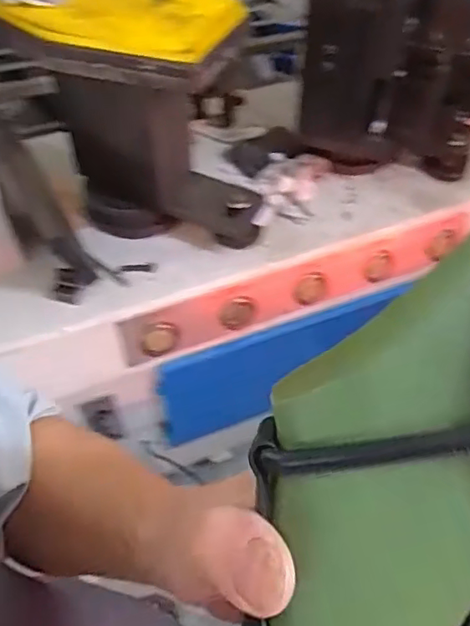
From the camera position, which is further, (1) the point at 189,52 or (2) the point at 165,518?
(1) the point at 189,52

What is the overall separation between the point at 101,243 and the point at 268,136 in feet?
1.248

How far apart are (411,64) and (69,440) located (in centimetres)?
78.3

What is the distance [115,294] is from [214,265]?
0.558 ft

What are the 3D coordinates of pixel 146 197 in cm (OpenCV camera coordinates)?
(-15.8, -20.9, 102.6)

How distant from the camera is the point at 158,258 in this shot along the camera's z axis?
0.984 metres

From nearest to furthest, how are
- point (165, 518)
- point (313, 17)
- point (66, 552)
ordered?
1. point (165, 518)
2. point (66, 552)
3. point (313, 17)

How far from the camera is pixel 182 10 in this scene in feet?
2.378

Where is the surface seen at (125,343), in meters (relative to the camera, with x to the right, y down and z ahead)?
(-0.177, 0.044, 0.958)

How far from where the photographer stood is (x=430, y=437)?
0.167m

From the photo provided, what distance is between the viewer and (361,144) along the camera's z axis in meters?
1.012

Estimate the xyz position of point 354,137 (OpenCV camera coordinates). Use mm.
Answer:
(215, -317, 1006)

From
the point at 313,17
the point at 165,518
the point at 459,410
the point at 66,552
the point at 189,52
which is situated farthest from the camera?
the point at 313,17

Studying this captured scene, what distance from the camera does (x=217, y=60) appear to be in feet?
2.374

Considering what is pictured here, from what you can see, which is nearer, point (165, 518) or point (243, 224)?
point (165, 518)

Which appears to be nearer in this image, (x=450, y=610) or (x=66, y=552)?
(x=450, y=610)

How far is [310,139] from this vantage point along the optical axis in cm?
104.9

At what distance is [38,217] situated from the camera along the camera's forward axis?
0.909 metres

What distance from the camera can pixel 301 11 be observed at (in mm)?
858

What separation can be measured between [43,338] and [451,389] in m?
0.828

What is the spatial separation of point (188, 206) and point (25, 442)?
0.701 metres

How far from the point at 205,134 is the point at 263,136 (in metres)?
0.128

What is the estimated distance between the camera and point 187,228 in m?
1.008
